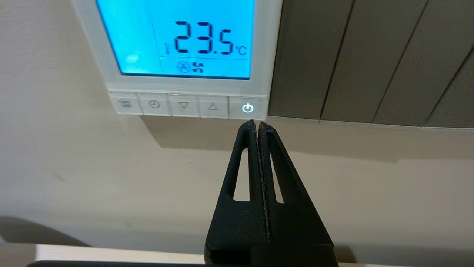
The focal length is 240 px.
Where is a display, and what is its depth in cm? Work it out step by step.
Location: (178, 38)
Endpoints: (109, 39), (251, 39)
Size in pixels = 251 - 109 = 142 px
Actual size ≈ 6.5 cm
Depth = focal length * actual size / size in pixels = 240 * 6.5 / 142 = 11.0 cm
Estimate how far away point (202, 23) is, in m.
0.102
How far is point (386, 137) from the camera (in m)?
0.163
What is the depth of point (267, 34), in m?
0.103
